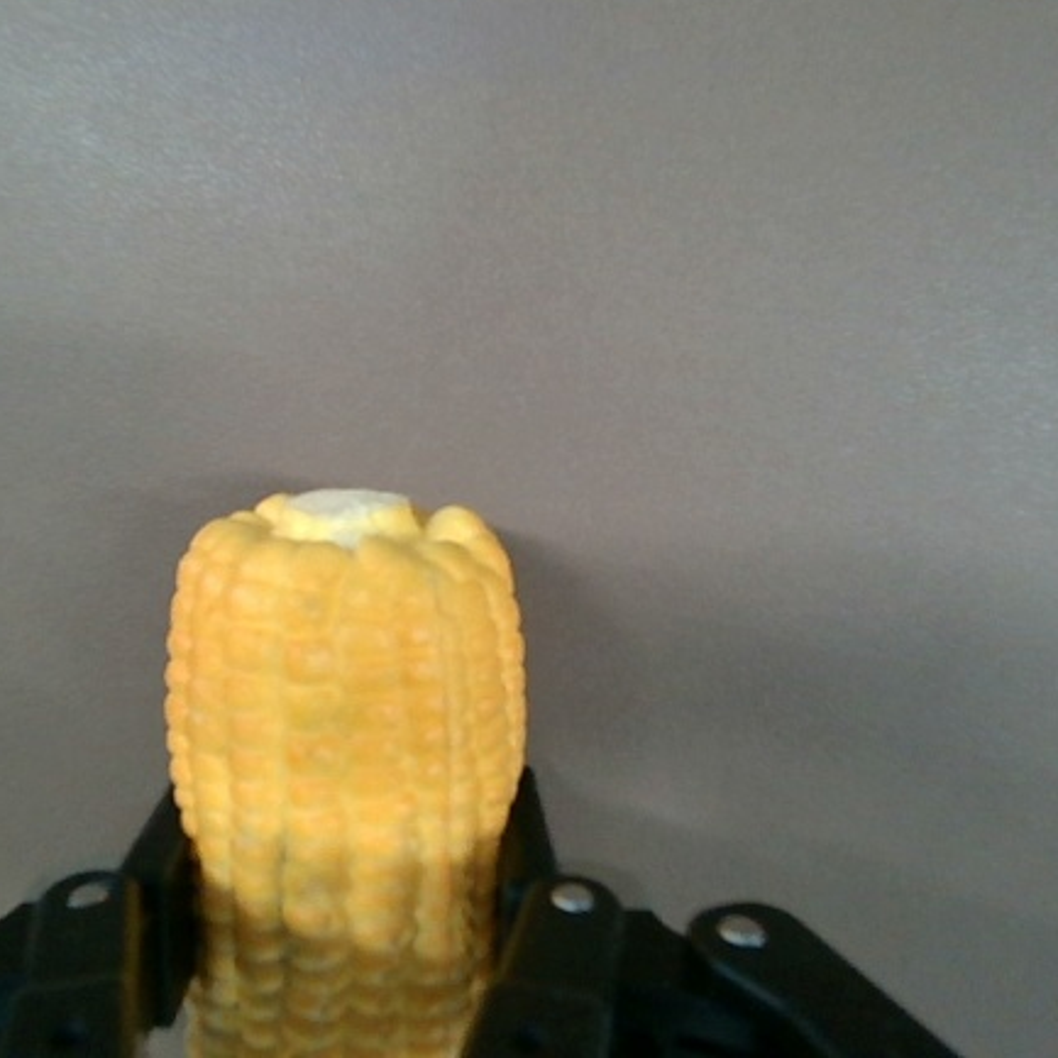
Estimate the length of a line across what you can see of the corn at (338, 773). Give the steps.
Real size ≈ 4.8 cm
Endpoints: (172, 775), (519, 771)
Size in the image = √((519 - 172)² + (775 - 771)²) = 347 px
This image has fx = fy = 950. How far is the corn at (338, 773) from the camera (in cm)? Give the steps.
Depth = focal length × real size / size in the image = 950 × 4.8 / 347 = 13.1 cm
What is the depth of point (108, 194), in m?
0.158
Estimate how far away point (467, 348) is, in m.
0.159
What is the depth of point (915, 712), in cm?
16.2
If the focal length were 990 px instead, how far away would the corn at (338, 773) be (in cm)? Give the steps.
Depth = focal length × real size / size in the image = 990 × 4.8 / 347 = 13.7 cm
